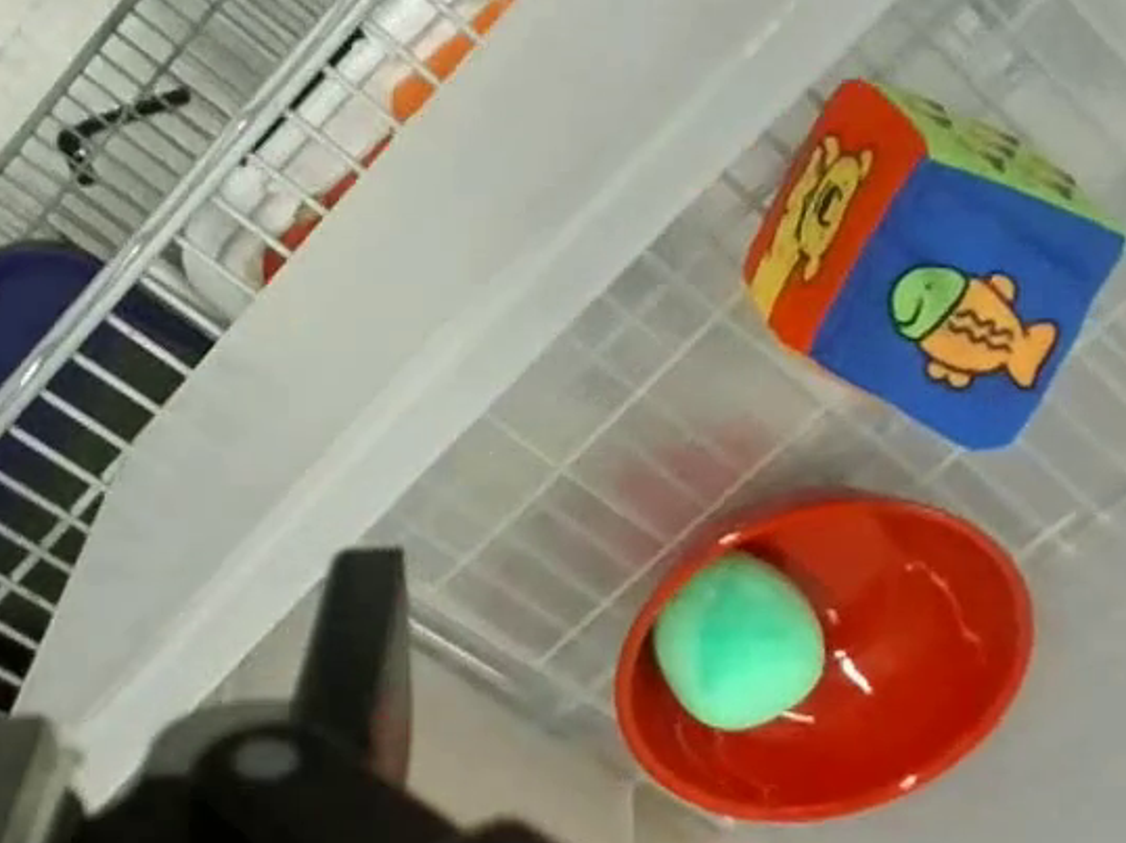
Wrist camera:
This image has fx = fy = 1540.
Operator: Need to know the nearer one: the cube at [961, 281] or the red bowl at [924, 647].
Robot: cube
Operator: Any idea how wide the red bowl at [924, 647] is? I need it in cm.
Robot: 17.0
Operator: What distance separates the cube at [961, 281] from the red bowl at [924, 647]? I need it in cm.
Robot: 22.3
